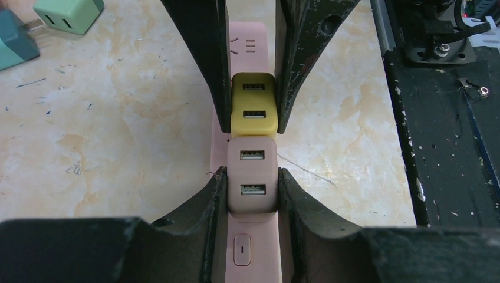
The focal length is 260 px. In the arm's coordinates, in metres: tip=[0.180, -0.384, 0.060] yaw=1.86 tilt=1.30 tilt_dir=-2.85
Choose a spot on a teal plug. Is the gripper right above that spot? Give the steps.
Teal plug: at (68, 16)
Spot straight below the gripper: (254, 174)
Gap right in the image ≈ -0.171 m
Gap up in the image ≈ 0.155 m
Image right, in the arm's axes = (cos(yaw), sin(yaw)) = (cos(1.86), sin(1.86)) = (-0.285, 0.958)
Image up, in the arm's axes = (-sin(yaw), cos(yaw)) = (-0.958, -0.285)
Move = gap right × image right + gap up × image up = -0.171 × (-0.285, 0.958) + 0.155 × (-0.958, -0.285) = (-0.100, -0.208) m
Goal = tip + move = (0.180, -0.384) + (-0.100, -0.208) = (0.080, -0.592) m
Distance to move = √((-0.100)² + (-0.208)²) = 0.231 m
Lined up (within 0.02 m)? 0.231 ≥ 0.02, so no
